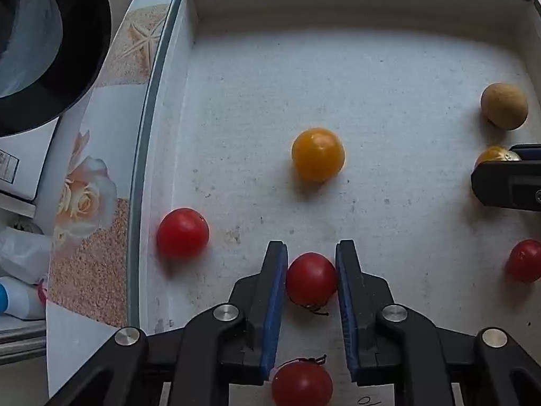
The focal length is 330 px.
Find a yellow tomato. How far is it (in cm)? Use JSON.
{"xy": [318, 155], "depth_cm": 12.6}
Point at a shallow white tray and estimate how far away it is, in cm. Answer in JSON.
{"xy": [362, 12], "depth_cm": 17.1}
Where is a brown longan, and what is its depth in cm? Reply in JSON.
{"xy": [503, 105], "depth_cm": 13.5}
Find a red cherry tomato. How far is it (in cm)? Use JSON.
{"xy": [310, 280], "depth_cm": 11.3}
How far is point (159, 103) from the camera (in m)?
0.126
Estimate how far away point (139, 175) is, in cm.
11.1
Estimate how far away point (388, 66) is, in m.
0.160
